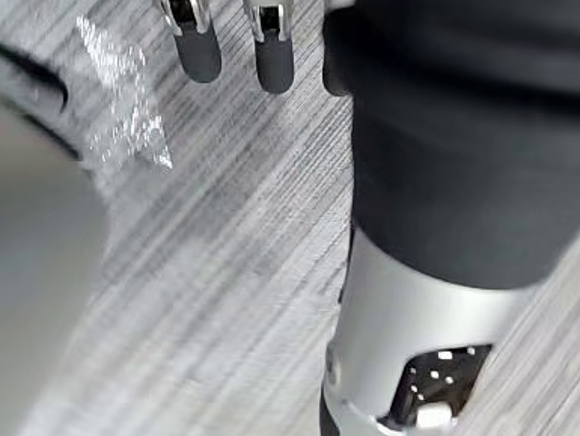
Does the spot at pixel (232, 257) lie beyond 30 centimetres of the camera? yes
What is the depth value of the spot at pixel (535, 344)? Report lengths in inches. 35.1 inches
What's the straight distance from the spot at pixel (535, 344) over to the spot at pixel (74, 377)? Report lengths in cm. 82.6 centimetres
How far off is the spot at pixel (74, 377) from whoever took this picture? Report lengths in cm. 66.2 centimetres
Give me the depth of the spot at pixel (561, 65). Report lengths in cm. 5.9 centimetres
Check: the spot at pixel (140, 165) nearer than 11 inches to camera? no
